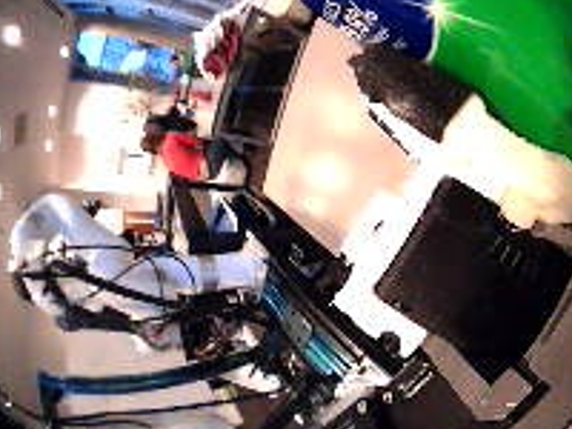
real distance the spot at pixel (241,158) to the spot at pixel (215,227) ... 1.16m
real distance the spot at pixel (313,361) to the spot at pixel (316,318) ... 0.12m
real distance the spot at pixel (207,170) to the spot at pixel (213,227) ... 1.06m
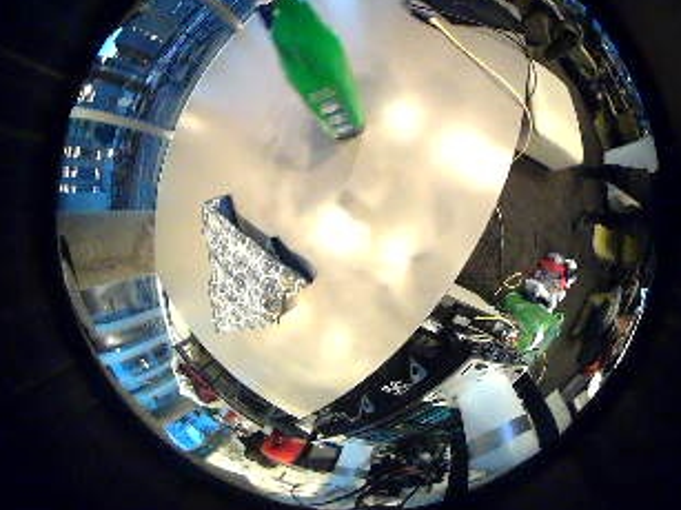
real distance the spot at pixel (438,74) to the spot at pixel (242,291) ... 0.52m
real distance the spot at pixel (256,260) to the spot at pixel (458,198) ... 0.34m
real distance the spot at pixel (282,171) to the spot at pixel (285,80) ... 0.21m
